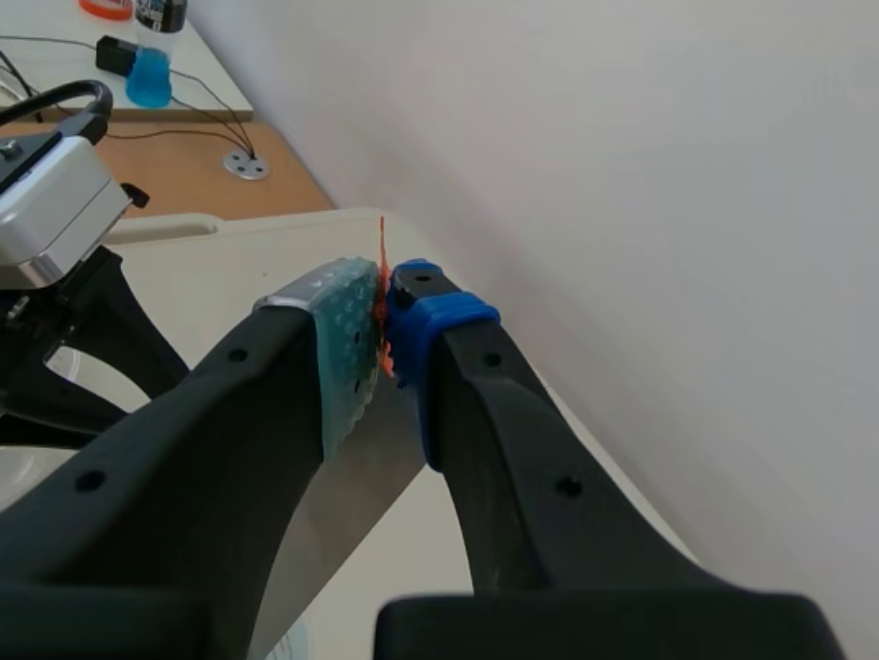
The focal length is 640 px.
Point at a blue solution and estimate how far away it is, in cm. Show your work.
Position in the image: (147, 85)
Edge pixels: (148, 48), (148, 107)
Size in pixels = 107 - 48 = 59 px
Actual size ≈ 9.4 cm
Distance from the camera = focal length * actual size / size in pixels = 640 * 9.4 / 59 = 102.0 cm
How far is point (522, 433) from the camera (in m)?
0.074
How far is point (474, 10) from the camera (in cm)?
78.1
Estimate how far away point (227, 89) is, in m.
1.160
